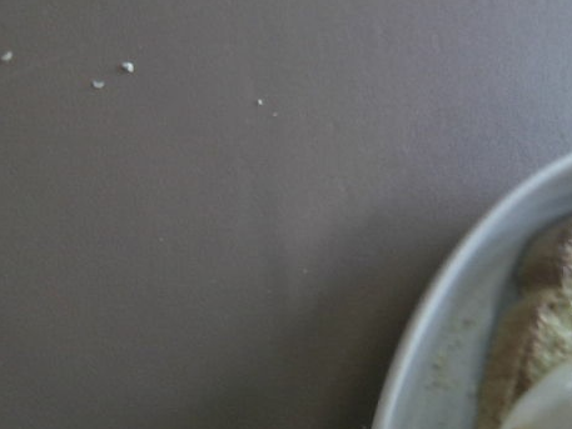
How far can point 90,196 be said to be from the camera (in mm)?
150

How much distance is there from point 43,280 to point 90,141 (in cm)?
3.7

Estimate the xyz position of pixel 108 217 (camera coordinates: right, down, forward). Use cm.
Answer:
(-4.5, 0.1, 15.1)

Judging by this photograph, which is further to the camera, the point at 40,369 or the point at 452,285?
the point at 452,285

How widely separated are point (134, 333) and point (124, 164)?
4.3 cm

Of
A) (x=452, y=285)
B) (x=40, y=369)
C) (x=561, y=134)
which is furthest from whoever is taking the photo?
(x=561, y=134)

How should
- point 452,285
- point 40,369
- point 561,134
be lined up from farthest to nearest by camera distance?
point 561,134
point 452,285
point 40,369

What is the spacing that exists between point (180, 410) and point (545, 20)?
0.535 feet

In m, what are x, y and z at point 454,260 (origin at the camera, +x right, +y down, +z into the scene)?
(0.049, 0.014, 0.168)

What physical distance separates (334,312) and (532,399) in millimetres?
57

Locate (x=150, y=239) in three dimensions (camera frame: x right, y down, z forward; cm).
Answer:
(-3.5, 0.7, 15.3)

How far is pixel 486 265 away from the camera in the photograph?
0.549 feet

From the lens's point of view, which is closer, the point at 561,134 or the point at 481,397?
the point at 481,397

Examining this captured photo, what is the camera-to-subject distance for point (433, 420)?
0.160m

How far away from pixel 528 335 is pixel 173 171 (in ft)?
0.343

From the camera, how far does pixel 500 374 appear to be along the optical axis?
15.6 cm

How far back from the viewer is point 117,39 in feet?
0.508

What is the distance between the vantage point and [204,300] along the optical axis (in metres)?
0.154

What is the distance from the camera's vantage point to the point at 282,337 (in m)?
0.158

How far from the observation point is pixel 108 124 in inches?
6.01

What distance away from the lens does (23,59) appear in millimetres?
149

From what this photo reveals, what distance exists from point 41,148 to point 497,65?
134 mm
